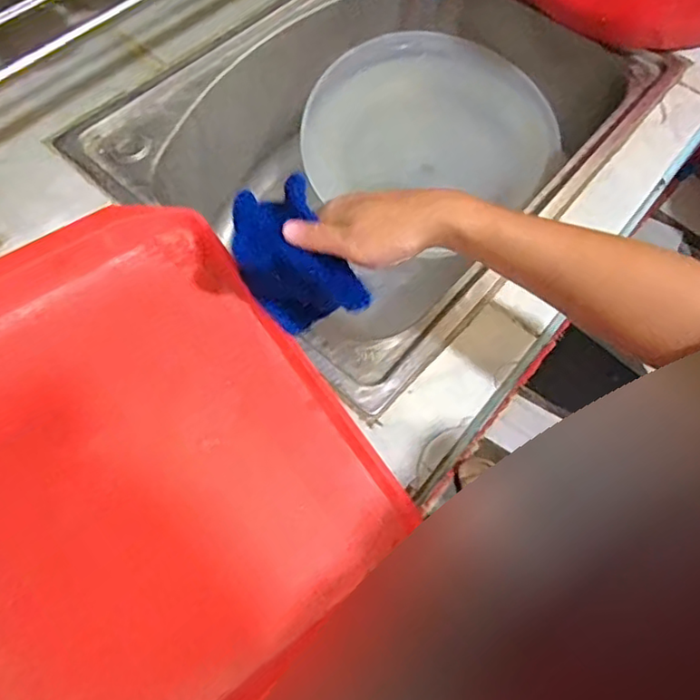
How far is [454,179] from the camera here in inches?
33.21

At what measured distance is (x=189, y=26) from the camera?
705 mm

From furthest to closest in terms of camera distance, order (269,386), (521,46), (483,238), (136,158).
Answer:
1. (521,46)
2. (136,158)
3. (269,386)
4. (483,238)

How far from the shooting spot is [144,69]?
674 mm

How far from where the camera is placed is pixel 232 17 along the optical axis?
724mm

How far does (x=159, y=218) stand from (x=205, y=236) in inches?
1.91

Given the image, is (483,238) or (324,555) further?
(324,555)

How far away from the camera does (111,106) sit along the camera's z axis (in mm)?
648

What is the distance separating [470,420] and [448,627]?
0.151 metres

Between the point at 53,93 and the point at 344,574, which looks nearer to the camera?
the point at 344,574

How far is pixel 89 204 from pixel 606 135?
1.811ft

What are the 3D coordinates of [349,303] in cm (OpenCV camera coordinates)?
(0.1, -3.6, 45.2)

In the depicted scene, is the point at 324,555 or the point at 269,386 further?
the point at 269,386

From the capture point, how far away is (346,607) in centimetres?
45.9

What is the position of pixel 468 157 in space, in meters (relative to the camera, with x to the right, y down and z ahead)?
(0.172, -0.278, 0.838)

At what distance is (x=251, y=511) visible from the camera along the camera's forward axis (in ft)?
1.604

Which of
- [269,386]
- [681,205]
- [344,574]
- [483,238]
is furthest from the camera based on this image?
[681,205]

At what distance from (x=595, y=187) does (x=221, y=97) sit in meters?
0.455

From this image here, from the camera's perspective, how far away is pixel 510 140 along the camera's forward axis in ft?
2.680

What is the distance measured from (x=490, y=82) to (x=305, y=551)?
2.194ft

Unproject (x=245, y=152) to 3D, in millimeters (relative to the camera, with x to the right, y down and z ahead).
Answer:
(-136, -261, 782)

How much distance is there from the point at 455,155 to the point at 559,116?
0.151m

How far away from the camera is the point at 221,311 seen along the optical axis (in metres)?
0.551
